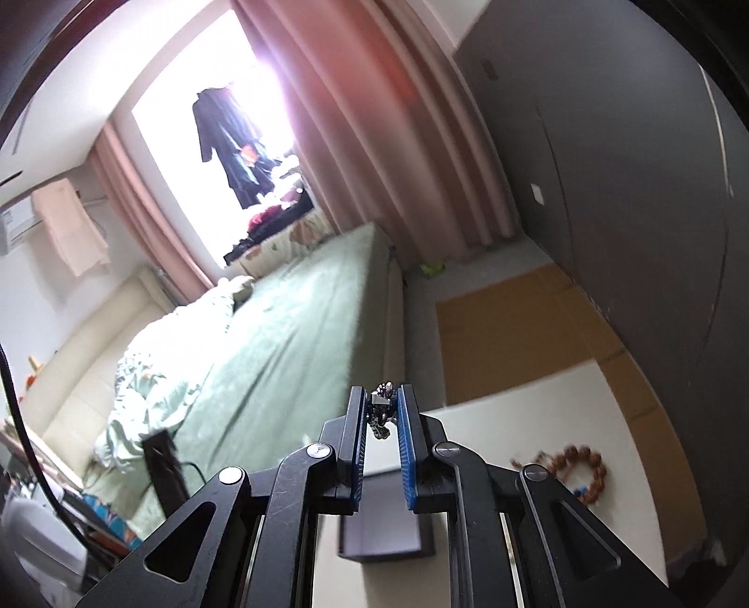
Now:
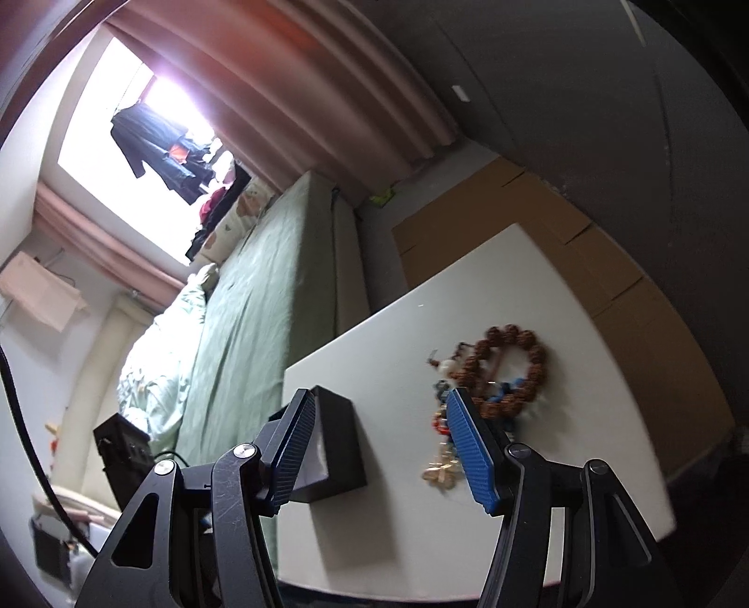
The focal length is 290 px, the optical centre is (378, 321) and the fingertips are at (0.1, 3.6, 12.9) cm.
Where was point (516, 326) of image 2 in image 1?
[589, 448]
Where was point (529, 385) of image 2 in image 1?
[593, 493]
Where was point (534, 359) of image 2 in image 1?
[598, 475]
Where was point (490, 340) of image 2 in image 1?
[567, 455]
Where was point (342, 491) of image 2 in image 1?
[408, 558]
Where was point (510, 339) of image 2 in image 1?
[582, 457]
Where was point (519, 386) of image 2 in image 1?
[586, 493]
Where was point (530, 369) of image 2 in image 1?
[593, 481]
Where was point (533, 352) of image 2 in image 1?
[598, 469]
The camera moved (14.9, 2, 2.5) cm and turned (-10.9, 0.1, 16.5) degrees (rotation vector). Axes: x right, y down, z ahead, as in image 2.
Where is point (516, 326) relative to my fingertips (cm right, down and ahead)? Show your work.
Same point in image 1: (589, 448)
Lens distortion: too large to triangulate
Depth ≈ 23.9 cm
Right of the camera ≈ 12.4 cm
Down from the camera ≈ 0.4 cm
Offset = (right, down, depth) - fingertips = (12.4, 0.4, 23.9) - (0.1, 3.6, 12.9) = (12.3, -3.2, 11.0) cm
If I closed now, would that point be between the fingertips? no
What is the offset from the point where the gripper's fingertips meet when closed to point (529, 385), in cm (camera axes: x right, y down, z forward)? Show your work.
Same point in image 1: (593, 493)
Lens distortion: too large to triangulate
Depth ≈ 20.2 cm
Right of the camera ≈ 11.8 cm
Down from the camera ≈ 5.0 cm
Offset = (right, down, depth) - fingertips = (11.8, 5.0, 20.2) - (0.1, 3.6, 12.9) = (11.7, 1.4, 7.3) cm
If I closed now, would that point be between the fingertips? no
